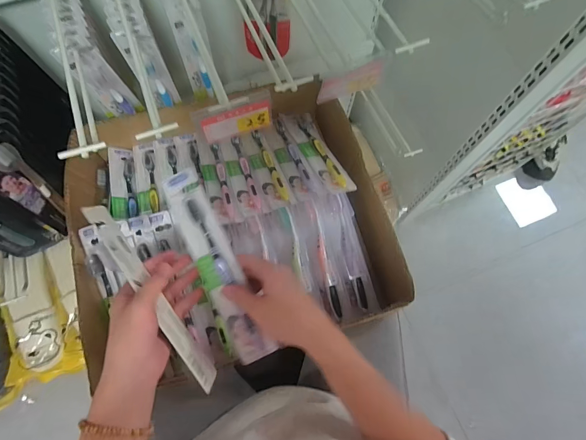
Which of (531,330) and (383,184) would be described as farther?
(531,330)

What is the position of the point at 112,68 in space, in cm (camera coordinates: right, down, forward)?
(-24.6, -20.7, 47.8)

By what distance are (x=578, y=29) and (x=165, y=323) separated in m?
0.606

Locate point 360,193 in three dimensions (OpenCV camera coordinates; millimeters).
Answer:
(104, -41, 541)

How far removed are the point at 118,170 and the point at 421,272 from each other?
0.966 meters

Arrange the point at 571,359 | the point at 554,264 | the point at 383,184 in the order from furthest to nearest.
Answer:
the point at 554,264 > the point at 571,359 > the point at 383,184

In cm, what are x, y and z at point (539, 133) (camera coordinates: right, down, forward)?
(62.5, -22.0, 88.8)

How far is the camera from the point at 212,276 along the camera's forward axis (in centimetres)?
39.6

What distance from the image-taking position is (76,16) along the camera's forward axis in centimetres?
41.9

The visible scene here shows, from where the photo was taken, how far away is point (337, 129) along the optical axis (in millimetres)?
569

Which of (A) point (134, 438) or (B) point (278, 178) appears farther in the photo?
(B) point (278, 178)

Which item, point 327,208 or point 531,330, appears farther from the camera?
point 531,330

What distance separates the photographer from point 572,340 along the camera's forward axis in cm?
121.9

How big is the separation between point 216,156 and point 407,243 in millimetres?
844

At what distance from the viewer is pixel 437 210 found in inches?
45.64

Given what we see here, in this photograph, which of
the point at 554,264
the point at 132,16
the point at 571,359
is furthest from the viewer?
the point at 554,264

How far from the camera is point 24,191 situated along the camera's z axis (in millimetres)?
440

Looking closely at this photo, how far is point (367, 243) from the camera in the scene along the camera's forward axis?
555mm

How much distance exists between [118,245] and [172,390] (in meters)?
0.251

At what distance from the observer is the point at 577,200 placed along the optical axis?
1.391 m

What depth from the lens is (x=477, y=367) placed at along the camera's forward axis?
46.33 inches

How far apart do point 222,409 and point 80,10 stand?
1.877ft

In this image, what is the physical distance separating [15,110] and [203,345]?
0.381 meters
